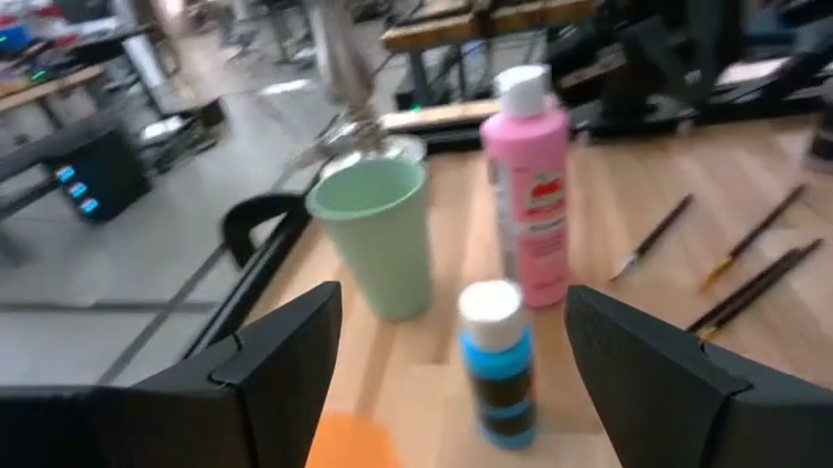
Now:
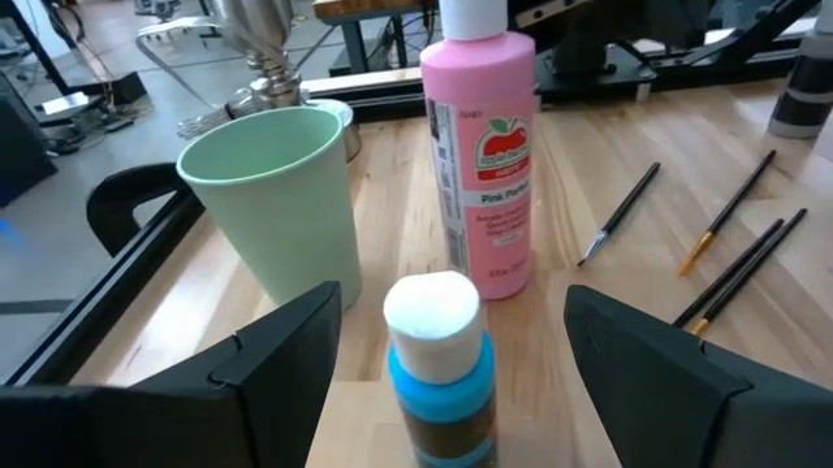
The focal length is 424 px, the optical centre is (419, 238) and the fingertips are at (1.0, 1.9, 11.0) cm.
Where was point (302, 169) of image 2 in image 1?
[400, 211]
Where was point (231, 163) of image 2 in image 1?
[344, 201]
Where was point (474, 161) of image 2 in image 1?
[523, 202]
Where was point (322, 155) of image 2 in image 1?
[413, 200]
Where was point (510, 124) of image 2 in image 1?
[550, 176]
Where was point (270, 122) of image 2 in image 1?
[370, 171]
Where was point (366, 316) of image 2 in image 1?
[437, 318]
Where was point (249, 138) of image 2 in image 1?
[356, 183]
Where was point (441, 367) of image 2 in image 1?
[495, 341]
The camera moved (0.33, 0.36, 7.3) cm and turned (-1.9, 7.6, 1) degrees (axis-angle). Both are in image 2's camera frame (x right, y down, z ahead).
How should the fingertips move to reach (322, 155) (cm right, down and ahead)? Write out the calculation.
In image 1: (413, 200)
Lens distortion: small
Corrected for the turn = (413, 200) rotated by (1.9, -7.6, -1) degrees = (355, 186)
Shift in x = 355 − 322 = 33 px
Pixels from centre = 355 − 419 = -64 px
Depth = (focal length × move right − pixels from centre × move ahead) ÷ shift = (424 × 0.33 − (-64) × 7.3) ÷ 33 = (139.92 − (-467.2)) ÷ 33 = 607.12 ÷ 33 = 18.4 cm
Right of the camera = (x − centre x) × depth ÷ focal length = (322 − 419) × 18.4 ÷ 424 = -4.2 cm
Down from the camera = (y − centre y) × depth ÷ focal length = (155 − 238) × 18.4 ÷ 424 = -3.6 cm
From the fingertips = (right, down, depth) − fingertips = (-4.2, -3.6, 18.4) − (1.0, 1.9, 11.0) = (-5.2, -5.5, 7.4) cm
Would closing now pinch that exact spot? no
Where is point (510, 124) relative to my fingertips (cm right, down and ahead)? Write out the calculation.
In image 1: (550, 176)
Lens distortion: small
Corrected for the turn = (550, 176) rotated by (1.9, -7.6, -1) degrees = (490, 162)
Shift in y = 162 − 124 = 38 px
Pixels from centre = 162 − 238 = -76 px
Depth = (focal length × move down − pixels from centre × move ahead) ÷ shift = (424 × 0.36 − (-76) × 7.3) ÷ 38 = (152.64 − (-554.8)) ÷ 38 = 707.44 ÷ 38 = 18.6 cm
Right of the camera = (x − centre x) × depth ÷ focal length = (510 − 419) × 18.6 ÷ 424 = 4.0 cm
Down from the camera = (y − centre y) × depth ÷ focal length = (124 − 238) × 18.6 ÷ 424 = -5.0 cm
From the fingertips = (right, down, depth) − fingertips = (4.0, -5.0, 18.6) − (1.0, 1.9, 11.0) = (3.0, -6.9, 7.6) cm
Would closing now pinch that exact spot? no
